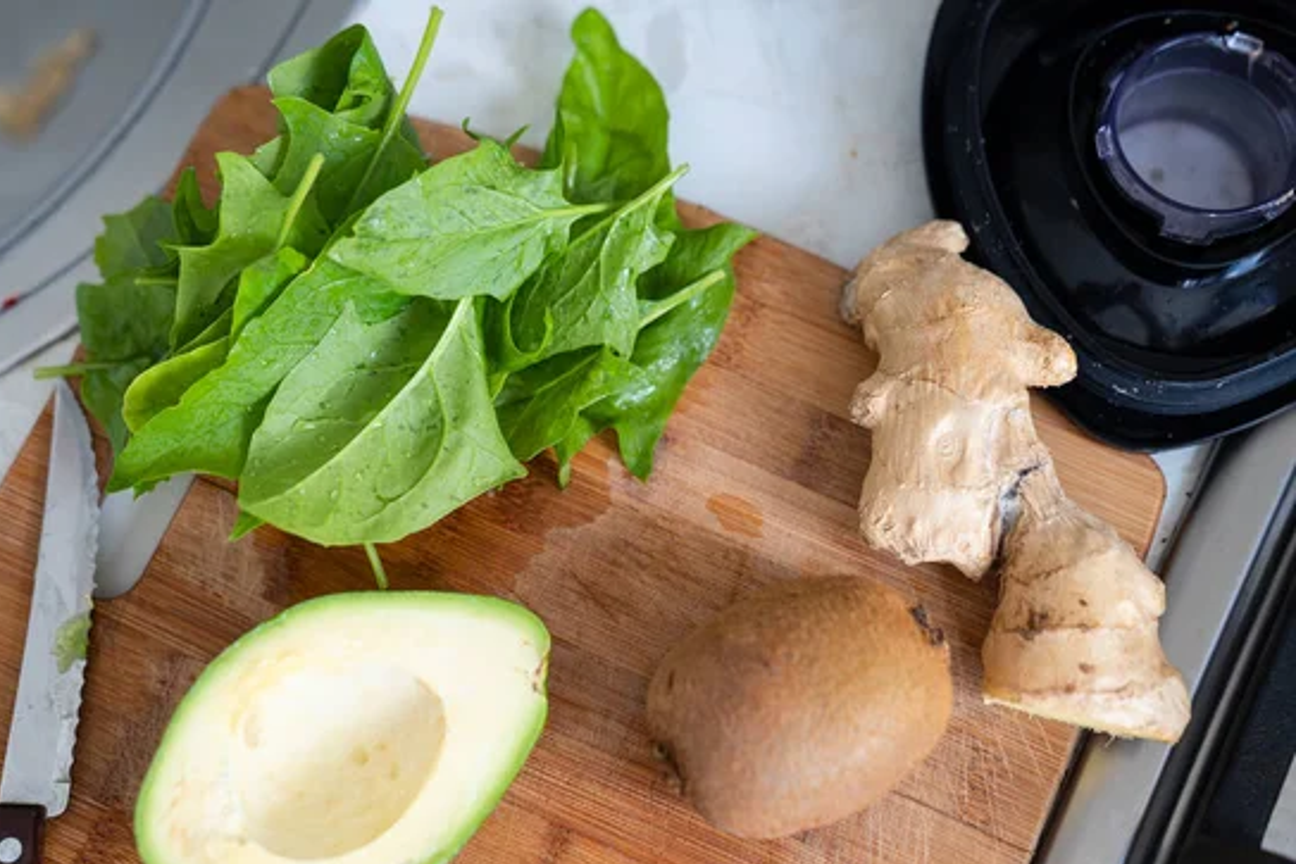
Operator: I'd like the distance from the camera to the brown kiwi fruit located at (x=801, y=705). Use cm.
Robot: 41 centimetres
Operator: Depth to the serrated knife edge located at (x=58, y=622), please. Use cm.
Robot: 46 centimetres
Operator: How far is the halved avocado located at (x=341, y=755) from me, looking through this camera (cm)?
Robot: 45 centimetres
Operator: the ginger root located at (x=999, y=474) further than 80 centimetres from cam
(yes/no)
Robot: No
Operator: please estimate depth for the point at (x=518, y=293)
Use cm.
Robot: 46 centimetres
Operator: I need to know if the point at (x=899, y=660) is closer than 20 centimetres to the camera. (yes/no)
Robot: No
